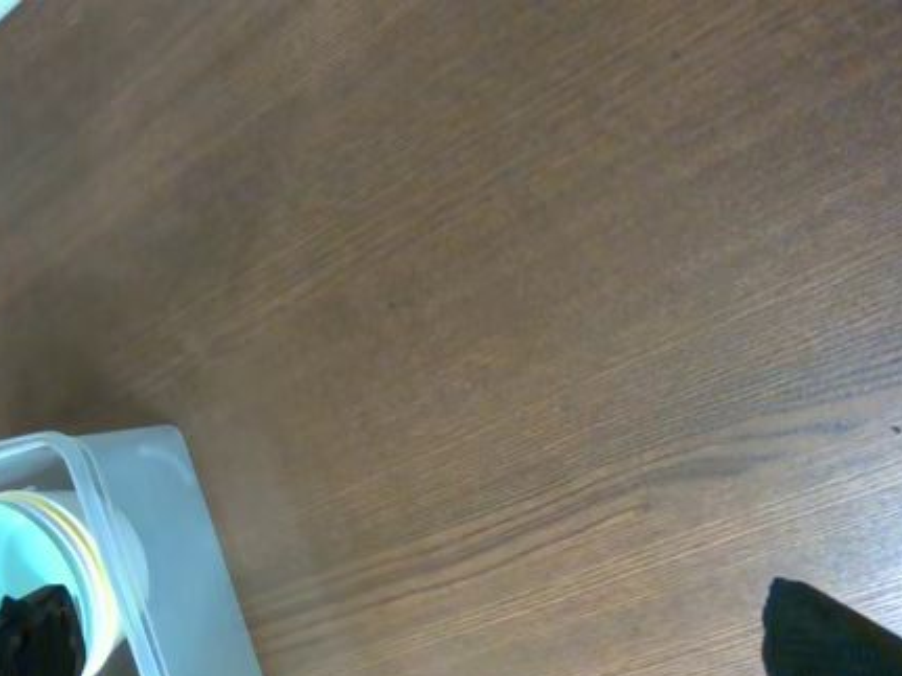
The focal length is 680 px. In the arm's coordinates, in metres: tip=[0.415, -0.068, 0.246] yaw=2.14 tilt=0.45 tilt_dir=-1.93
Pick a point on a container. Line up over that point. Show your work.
Container: pixel (183, 658)
Going straight down, the gripper lands at: (553, 409)
Error right in the picture ≈ -0.171 m
Error up in the picture ≈ -0.122 m
Picture right, in the arm's axes = (cos(yaw), sin(yaw)) = (cos(2.14), sin(2.14)) = (-0.539, 0.842)
Picture up, in the arm's axes = (-sin(yaw), cos(yaw)) = (-0.842, -0.539)
Move = error right × picture right + error up × picture up = -0.171 × (-0.539, 0.842) + (-0.122) × (-0.842, -0.539) = (0.195, -0.078) m
Target = tip + move = (0.415, -0.068) + (0.195, -0.078) = (0.610, -0.146) m
Length of the move = √(0.195² + (-0.078)²) = 0.210 m
Already lined up (within 0.02 m)? 0.210 ≥ 0.02, so no
